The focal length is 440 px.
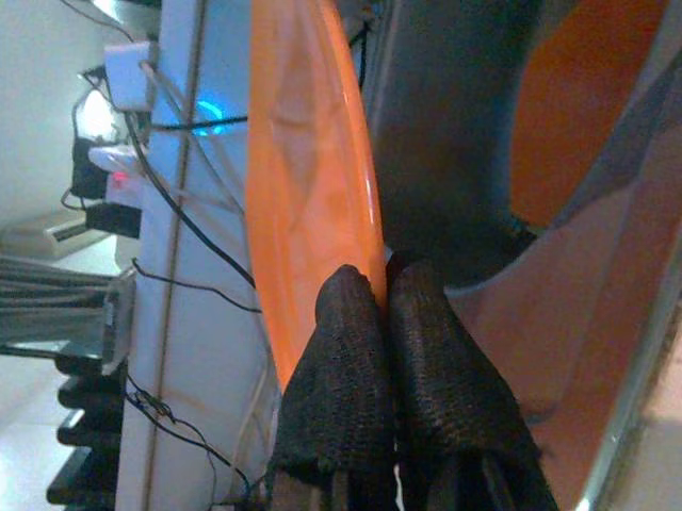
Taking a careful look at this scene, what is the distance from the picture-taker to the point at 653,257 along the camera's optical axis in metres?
0.105

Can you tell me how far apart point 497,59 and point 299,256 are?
37.3cm

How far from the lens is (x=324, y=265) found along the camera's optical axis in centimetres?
16.1

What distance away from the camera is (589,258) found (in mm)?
123

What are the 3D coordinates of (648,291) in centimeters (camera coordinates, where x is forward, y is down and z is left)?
(10.5, 0.8, -7.5)

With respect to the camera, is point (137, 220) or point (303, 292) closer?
point (303, 292)

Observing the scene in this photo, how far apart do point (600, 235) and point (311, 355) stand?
0.095m

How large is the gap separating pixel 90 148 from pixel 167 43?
0.163 m

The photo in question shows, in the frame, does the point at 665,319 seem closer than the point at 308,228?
Yes

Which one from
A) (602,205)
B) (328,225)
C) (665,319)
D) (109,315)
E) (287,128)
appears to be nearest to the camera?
(665,319)

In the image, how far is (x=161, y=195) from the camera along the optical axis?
494 mm

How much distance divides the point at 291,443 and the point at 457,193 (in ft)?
1.361

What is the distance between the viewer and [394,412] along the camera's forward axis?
0.063 m

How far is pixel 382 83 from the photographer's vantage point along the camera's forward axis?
0.448 meters

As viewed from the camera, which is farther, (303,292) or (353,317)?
(303,292)

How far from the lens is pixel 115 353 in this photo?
0.508m

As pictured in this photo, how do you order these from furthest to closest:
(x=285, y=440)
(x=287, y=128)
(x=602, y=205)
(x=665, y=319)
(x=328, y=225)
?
(x=287, y=128) > (x=328, y=225) > (x=602, y=205) > (x=665, y=319) > (x=285, y=440)

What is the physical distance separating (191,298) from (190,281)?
2.3 centimetres

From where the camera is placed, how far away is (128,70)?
17.85 inches

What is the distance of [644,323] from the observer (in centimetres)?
10.5

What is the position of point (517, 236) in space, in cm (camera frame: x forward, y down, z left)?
(40.9, -2.0, -16.4)

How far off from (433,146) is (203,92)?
0.891 feet

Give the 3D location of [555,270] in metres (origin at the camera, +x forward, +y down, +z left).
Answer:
(0.136, 0.004, -0.067)
